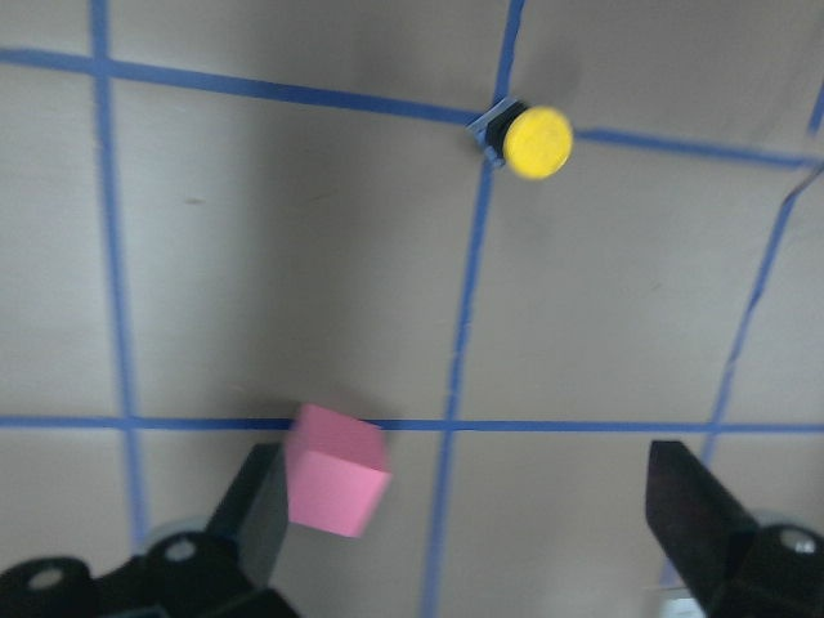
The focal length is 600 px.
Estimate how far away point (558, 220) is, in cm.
43.0
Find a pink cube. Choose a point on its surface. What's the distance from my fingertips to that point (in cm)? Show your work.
Where the fingertips would meet: at (465, 453), depth ≈ 15.9 cm
Pink cube: at (339, 475), depth ≈ 41.1 cm
Forward = object depth - fingertip depth = 41.1 - 15.9 = 25.2 cm
Right of the fingertips ≈ -6.8 cm
Down from the fingertips ≈ 7.7 cm
Total distance = √(forward² + right² + down²) = √(25.2² + (-6.8)² + 7.7²) = 27.2 cm
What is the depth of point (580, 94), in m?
0.397
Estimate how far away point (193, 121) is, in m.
0.362
